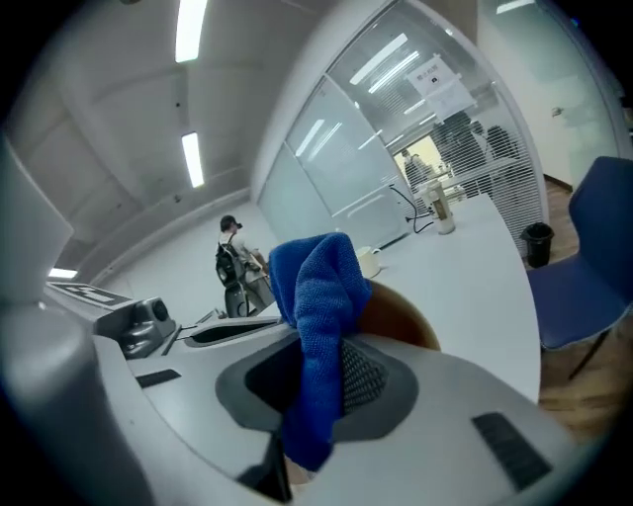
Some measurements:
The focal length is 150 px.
The picture puts the blue cloth seen at 316,288 at a depth of 0.1 meters.
The picture puts point 299,313 at a depth of 0.1 meters.
The picture puts point 360,148 at a depth of 1.2 meters.
The picture puts point 303,164 at a depth of 1.8 meters.
The picture puts point 211,259 at a depth of 2.8 meters.
The picture puts point 203,234 at a depth of 2.8 meters.
